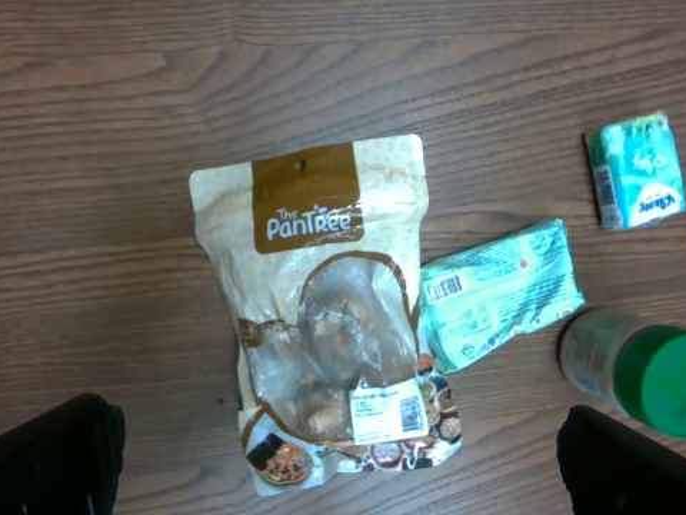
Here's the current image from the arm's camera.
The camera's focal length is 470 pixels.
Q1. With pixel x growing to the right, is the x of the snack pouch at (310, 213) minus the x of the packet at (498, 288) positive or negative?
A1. negative

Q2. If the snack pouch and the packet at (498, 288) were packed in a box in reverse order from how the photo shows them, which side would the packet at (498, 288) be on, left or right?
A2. left

